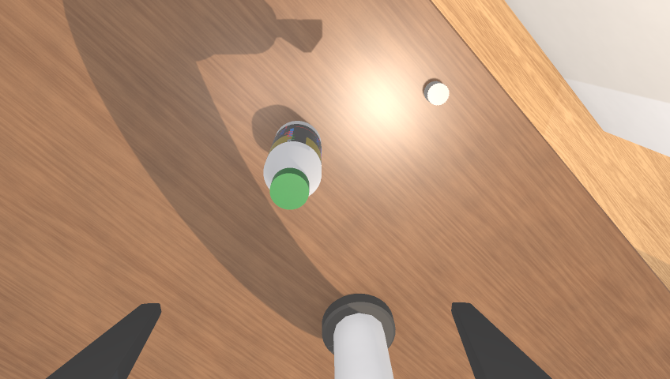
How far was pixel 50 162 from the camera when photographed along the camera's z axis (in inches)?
17.95

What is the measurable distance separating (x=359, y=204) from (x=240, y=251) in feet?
0.49

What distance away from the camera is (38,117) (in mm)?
438

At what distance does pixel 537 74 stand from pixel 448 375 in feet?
3.41

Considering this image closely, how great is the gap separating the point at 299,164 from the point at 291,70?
130 mm

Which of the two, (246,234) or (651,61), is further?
(651,61)

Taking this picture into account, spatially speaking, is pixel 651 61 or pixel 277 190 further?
pixel 651 61

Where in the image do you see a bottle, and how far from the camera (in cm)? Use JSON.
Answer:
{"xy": [294, 165], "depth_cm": 34.3}

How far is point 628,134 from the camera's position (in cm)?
122.6

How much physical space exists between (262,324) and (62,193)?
10.70 inches

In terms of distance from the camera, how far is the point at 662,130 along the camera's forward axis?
103.3cm

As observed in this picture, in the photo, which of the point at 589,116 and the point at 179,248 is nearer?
the point at 179,248

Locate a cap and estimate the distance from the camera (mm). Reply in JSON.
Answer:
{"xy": [436, 93], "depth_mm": 427}

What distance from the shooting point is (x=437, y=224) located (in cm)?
49.8

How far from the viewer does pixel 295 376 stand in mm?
572

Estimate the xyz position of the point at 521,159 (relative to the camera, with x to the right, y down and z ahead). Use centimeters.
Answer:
(20.3, -3.3, 47.2)

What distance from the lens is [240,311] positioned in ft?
1.75

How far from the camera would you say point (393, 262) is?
1.686 ft

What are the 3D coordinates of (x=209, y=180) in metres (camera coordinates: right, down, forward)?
(-0.135, -0.010, 0.469)
